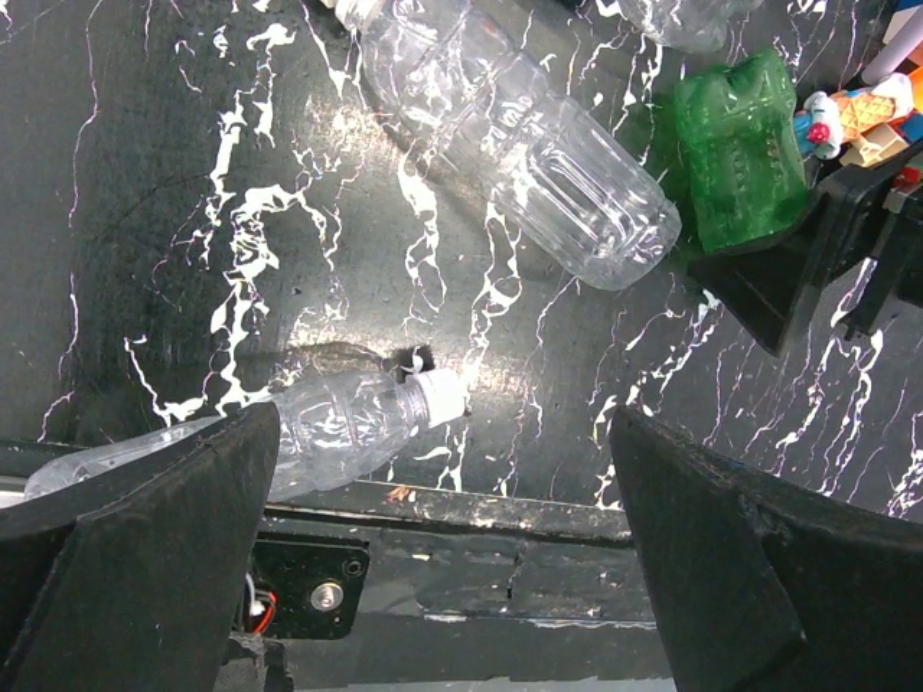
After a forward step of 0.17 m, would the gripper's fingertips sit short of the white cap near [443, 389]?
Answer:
No.
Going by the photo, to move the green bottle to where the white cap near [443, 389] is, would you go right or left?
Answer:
left
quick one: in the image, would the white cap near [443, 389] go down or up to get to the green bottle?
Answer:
up
